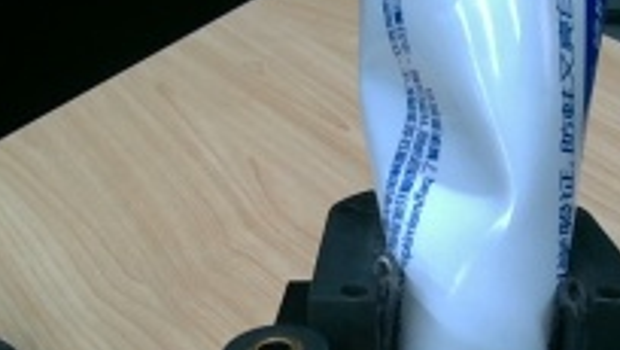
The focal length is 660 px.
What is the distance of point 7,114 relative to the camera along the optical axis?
63.0cm

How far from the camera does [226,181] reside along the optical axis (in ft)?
1.308

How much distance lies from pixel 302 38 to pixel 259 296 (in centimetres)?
22.0

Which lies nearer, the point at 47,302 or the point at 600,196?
the point at 600,196

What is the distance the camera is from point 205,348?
323mm

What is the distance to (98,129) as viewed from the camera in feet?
1.502

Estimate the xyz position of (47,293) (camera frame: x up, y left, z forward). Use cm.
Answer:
(-6.4, 13.9, 37.0)

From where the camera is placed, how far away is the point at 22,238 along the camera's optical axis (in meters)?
0.401

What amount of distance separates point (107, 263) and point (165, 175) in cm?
6.6

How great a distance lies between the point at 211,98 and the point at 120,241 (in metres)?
0.122

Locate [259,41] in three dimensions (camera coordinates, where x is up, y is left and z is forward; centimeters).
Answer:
(9.6, 3.4, 49.5)

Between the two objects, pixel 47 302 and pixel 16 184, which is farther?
pixel 16 184

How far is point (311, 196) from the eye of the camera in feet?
1.236

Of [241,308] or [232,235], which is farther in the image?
[232,235]

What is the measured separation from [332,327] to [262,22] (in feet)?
1.494

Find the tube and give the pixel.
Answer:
(472,165)

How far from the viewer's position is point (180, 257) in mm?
365

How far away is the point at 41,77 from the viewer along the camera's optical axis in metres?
0.636
